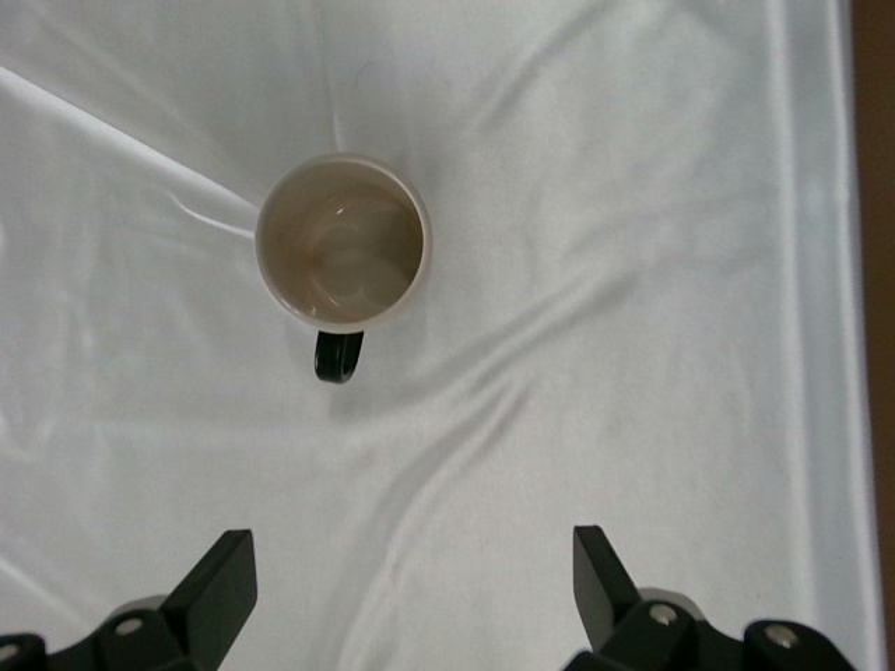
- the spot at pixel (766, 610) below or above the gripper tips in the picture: below
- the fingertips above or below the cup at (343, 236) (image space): below
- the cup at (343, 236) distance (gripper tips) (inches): 10
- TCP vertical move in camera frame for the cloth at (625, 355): up
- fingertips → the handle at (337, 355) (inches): 7
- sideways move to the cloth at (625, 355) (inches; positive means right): +5
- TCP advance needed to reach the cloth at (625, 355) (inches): 8
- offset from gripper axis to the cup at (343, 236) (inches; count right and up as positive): -2, +4
